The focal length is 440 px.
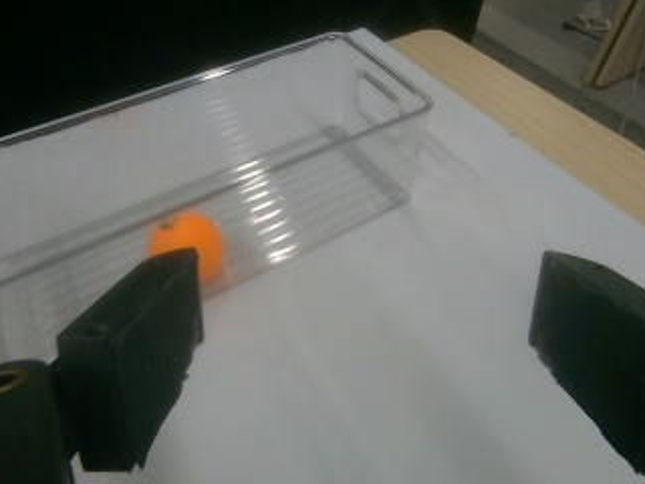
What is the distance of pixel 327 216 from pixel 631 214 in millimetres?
220

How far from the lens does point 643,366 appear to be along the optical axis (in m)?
0.067

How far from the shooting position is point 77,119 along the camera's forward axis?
0.768 ft

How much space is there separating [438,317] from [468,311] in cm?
1.7

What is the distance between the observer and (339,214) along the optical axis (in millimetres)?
265

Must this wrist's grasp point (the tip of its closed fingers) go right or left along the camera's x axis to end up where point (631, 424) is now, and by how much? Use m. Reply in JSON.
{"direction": "right", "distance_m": 0.040}

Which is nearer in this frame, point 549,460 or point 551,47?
point 549,460

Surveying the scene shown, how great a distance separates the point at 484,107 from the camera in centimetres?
38.4

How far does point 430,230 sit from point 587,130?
0.657ft

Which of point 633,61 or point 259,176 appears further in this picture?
point 633,61

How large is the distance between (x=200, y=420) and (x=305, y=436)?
0.050 meters

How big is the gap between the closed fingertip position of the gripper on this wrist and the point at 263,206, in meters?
0.119

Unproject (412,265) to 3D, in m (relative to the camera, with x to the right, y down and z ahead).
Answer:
(0.053, 0.014, 0.258)

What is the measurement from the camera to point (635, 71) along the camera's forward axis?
4.992ft

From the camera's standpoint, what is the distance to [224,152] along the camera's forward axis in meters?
0.301

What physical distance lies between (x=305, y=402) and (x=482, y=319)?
0.104m

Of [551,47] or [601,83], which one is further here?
[551,47]

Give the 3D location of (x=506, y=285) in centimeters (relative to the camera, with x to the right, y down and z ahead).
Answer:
(10.5, 2.5, 24.8)

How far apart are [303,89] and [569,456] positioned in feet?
0.843

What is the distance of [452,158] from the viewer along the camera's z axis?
31.5cm

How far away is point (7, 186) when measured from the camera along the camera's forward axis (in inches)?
9.40

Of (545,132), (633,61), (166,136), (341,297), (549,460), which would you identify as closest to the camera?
(549,460)

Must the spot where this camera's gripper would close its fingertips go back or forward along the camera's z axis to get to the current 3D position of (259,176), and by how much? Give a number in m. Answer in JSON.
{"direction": "forward", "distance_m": 0.090}

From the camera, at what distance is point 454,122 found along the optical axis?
0.341 metres

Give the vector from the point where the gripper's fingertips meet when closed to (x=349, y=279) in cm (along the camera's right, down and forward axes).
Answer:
(0.6, 1.5, 14.0)

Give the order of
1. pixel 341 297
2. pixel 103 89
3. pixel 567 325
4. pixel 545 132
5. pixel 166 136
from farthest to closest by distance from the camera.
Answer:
pixel 103 89, pixel 545 132, pixel 166 136, pixel 341 297, pixel 567 325

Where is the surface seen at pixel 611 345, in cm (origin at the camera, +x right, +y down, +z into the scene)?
(4.9, 1.8, 7.3)
